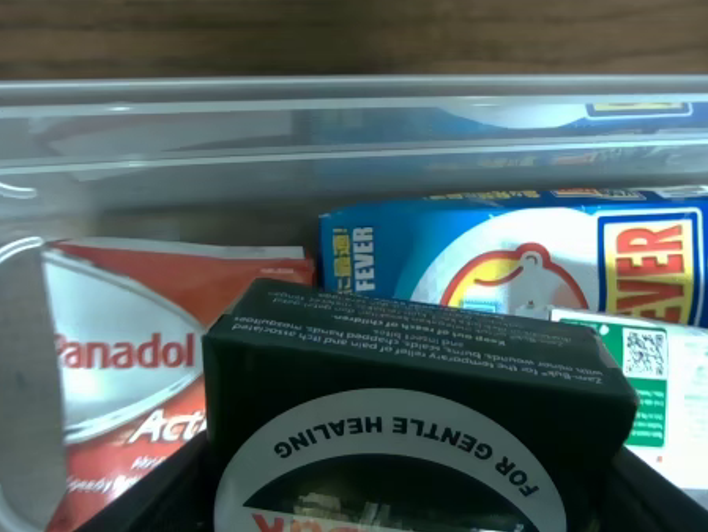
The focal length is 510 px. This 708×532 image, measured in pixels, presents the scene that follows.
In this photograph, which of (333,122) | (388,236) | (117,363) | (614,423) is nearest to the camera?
(614,423)

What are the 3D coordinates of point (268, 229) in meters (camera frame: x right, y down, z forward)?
(-0.029, -0.013, 0.180)

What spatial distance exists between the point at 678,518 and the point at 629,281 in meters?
0.127

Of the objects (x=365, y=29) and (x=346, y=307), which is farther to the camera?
(x=365, y=29)

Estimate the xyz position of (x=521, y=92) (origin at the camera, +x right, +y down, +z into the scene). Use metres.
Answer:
(0.065, -0.067, 0.195)

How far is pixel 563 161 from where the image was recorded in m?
0.195

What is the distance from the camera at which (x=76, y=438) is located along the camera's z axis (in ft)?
0.438

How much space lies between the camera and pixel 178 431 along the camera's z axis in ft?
0.451

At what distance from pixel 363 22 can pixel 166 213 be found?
0.318ft

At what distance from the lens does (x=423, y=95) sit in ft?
0.622

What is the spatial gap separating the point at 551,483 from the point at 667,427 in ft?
0.300

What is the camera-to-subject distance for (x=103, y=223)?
17.3 centimetres

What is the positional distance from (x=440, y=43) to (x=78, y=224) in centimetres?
14.2

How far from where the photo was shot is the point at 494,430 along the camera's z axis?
69 mm

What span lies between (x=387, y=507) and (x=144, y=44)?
0.165 meters

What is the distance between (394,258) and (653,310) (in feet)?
0.307

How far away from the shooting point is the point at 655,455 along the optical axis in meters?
0.137

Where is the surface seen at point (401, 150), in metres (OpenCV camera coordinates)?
(0.018, -0.042, 0.187)

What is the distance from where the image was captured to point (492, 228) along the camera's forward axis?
163mm

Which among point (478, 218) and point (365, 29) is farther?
point (365, 29)

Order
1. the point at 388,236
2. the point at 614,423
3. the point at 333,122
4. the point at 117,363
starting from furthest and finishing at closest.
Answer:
the point at 333,122
the point at 388,236
the point at 117,363
the point at 614,423

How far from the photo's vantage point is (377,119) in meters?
0.186

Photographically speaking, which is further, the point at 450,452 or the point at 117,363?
the point at 117,363
